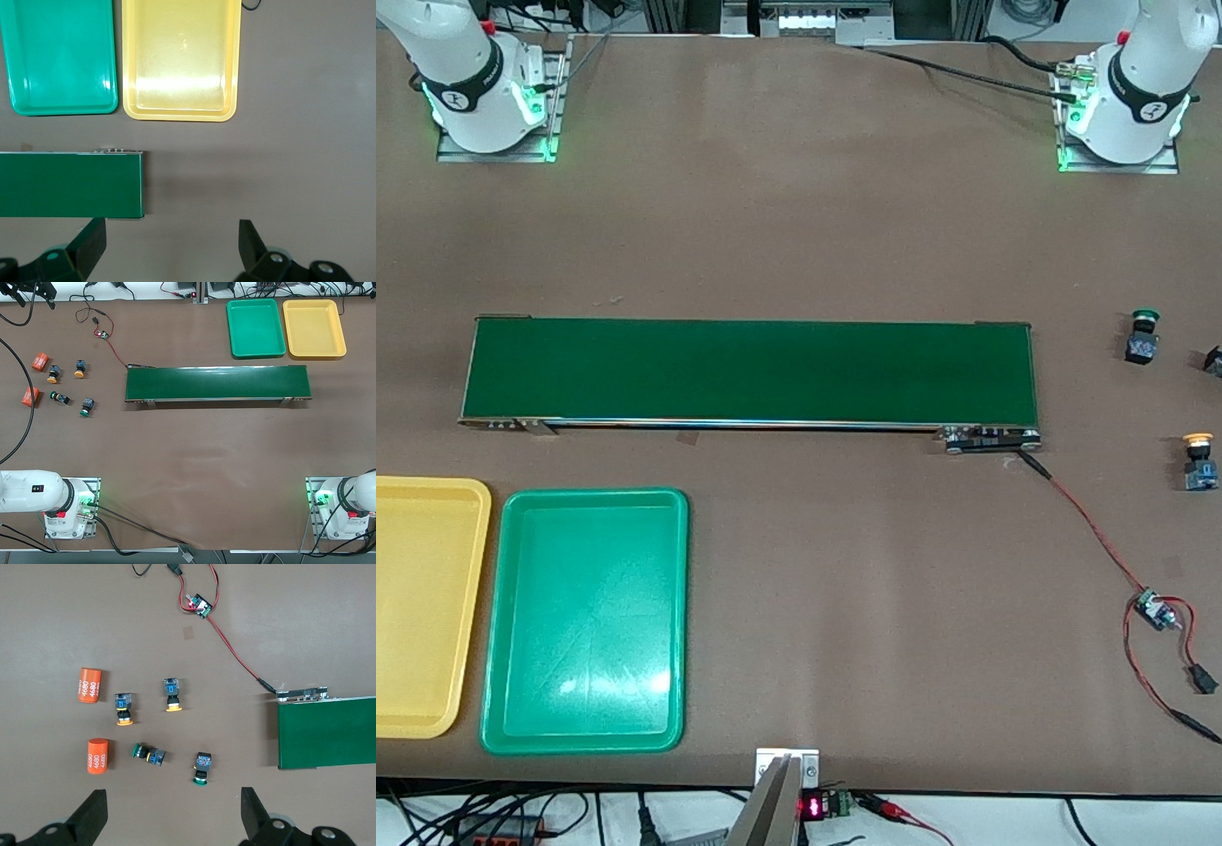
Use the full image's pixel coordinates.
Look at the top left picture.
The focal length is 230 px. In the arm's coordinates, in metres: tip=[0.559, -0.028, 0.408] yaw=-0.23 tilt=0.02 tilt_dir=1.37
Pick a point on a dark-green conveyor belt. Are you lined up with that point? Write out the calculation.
Dark-green conveyor belt: at (70, 184)
Where the gripper would land: (183, 149)
Gap right in the picture ≈ -0.257 m
Gap up in the picture ≈ -0.067 m
Picture right, in the arm's axes = (cos(yaw), sin(yaw)) = (cos(-0.23), sin(-0.23)) = (0.974, -0.228)
Picture up, in the arm's axes = (-sin(yaw), cos(yaw)) = (0.228, 0.974)
Move = gap right · picture right + gap up · picture up = -0.257 · (0.974, -0.228) + (-0.067) · (0.228, 0.974) = (-0.266, -0.007) m
New position = tip + move = (0.559, -0.028) + (-0.266, -0.007) = (0.293, -0.035) m
Distance to move = √((-0.266)² + (-0.007)²) = 0.266 m
Lined up (within 0.02 m)? 0.266 ≥ 0.02, so no
